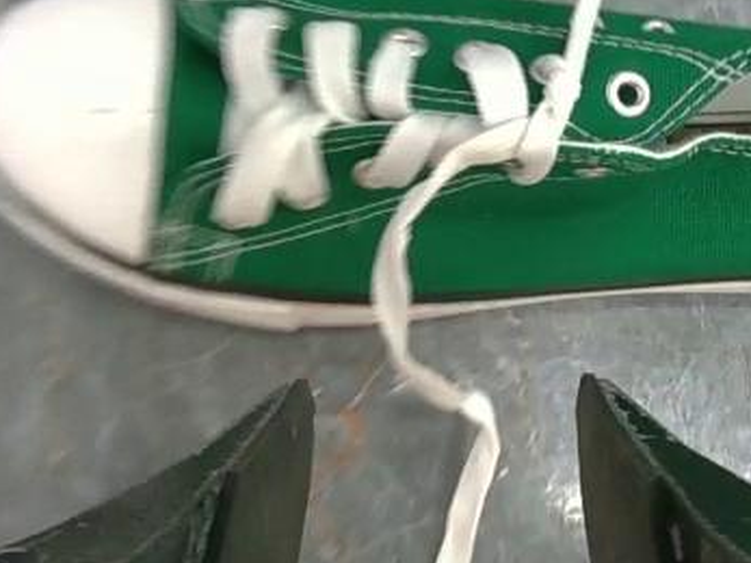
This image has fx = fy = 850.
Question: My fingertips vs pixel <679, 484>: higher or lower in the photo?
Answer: Higher.

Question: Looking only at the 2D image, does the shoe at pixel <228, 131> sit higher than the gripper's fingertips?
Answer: Yes.

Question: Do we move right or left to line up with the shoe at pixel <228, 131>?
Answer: Left.

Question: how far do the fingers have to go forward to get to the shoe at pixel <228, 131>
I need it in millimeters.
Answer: 74 mm.

